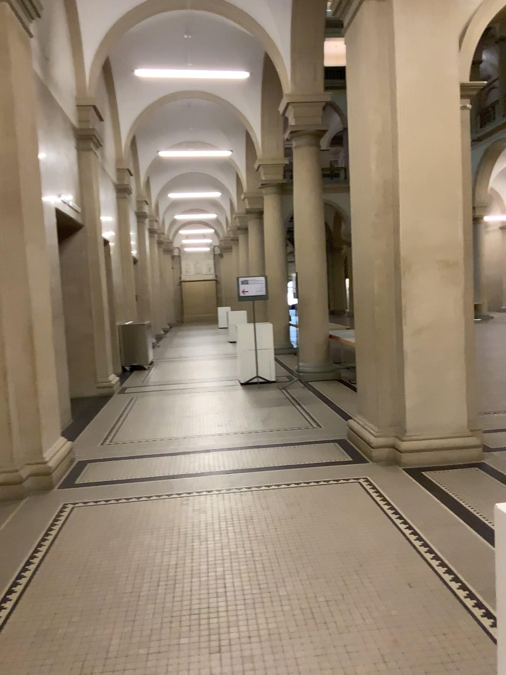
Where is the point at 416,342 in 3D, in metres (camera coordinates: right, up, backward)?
(1.38, -0.06, -4.75)

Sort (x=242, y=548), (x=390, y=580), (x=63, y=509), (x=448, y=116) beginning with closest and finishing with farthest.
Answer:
(x=390, y=580), (x=242, y=548), (x=63, y=509), (x=448, y=116)

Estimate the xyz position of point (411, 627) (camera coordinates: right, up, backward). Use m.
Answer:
(0.70, -1.29, -2.48)

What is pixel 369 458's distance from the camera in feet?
15.8

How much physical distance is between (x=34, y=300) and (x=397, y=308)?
3060 mm

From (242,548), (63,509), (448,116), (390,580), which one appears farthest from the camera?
(448,116)

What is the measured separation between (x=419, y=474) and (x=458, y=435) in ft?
2.14

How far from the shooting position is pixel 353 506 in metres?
3.87

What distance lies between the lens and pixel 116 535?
3590 mm

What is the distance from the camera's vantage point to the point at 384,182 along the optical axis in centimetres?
482

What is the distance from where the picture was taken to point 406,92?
4.68 m

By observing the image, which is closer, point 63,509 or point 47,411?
point 63,509

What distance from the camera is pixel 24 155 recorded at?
4.52 meters

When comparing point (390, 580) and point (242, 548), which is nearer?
point (390, 580)

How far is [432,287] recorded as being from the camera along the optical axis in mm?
4711

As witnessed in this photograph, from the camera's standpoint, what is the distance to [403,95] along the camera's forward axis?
15.4 ft

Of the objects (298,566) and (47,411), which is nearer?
(298,566)

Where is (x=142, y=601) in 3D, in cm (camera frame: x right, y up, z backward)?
(-56, -133, -280)

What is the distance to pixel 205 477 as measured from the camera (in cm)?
461

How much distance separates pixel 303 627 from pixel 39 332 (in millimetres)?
3234

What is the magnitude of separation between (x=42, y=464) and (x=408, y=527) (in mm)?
3019

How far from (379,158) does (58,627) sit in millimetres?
4155

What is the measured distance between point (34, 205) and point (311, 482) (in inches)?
124
